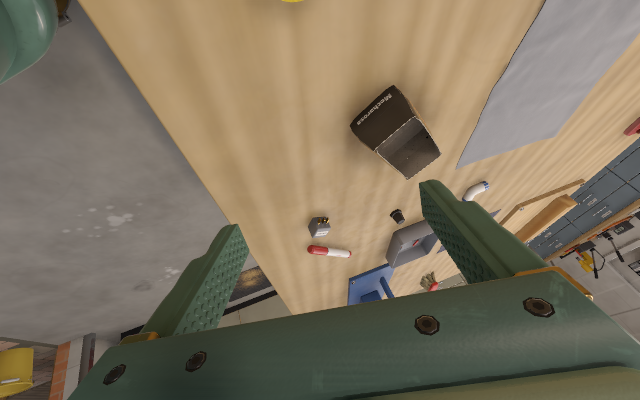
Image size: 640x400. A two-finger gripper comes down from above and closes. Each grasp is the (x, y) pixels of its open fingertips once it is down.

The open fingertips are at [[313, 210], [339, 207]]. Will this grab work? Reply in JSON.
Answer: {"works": false, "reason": "misses"}

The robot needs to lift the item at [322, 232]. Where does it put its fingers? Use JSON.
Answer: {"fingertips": [[305, 223], [330, 221]]}

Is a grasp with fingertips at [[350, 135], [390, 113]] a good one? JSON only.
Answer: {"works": false, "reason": "finger_hits_object"}

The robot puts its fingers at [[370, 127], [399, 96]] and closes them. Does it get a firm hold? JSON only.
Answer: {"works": false, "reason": "too_narrow"}

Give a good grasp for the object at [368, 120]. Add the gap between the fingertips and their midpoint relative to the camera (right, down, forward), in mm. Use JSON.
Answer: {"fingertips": [[350, 138], [411, 91]], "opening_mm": 81, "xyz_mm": [67, -94, 305]}

